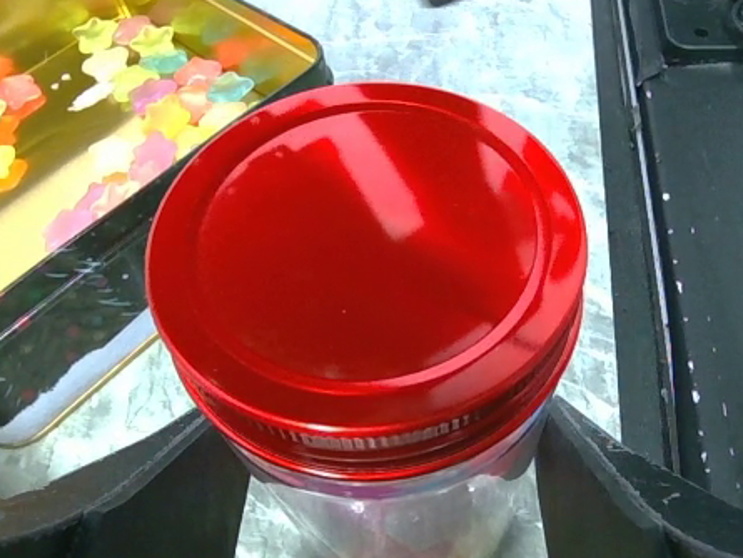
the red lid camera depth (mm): 89
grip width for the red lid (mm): 58
